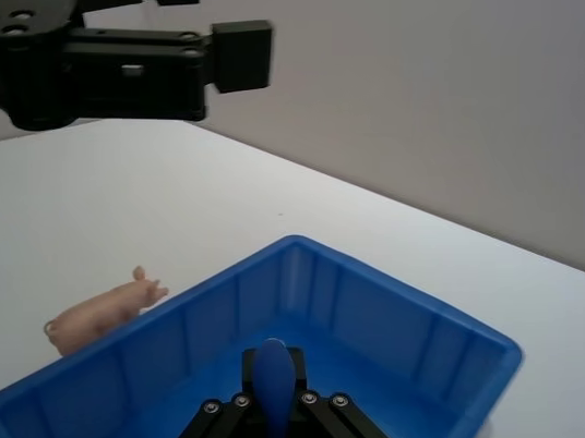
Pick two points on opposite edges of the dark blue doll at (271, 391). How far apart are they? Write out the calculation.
True span: about 1.4 cm
Edges: (253, 391), (295, 391)
Apparent span = 295 - 253 = 42 px
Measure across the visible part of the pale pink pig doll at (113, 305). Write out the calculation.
True span: about 8.4 cm
Edges: (52, 343), (156, 280)
Apparent span = sqrt((156 - 52)^2 + (343 - 280)^2) = 122 px
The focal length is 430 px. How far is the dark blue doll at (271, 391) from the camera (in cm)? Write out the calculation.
Distance = focal length * true span / apparent span = 430 * 1.4 / 42 = 14.3 cm
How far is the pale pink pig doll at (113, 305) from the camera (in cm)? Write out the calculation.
Distance = focal length * true span / apparent span = 430 * 8.4 / 122 = 29.6 cm
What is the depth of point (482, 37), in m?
0.424
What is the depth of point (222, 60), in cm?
12.6
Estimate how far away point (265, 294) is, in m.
0.335
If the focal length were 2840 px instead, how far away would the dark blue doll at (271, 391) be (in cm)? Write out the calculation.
Distance = focal length * true span / apparent span = 2840 * 1.4 / 42 = 94.7 cm
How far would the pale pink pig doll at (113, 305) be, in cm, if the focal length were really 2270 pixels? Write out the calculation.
Distance = focal length * true span / apparent span = 2270 * 8.4 / 122 = 156.3 cm
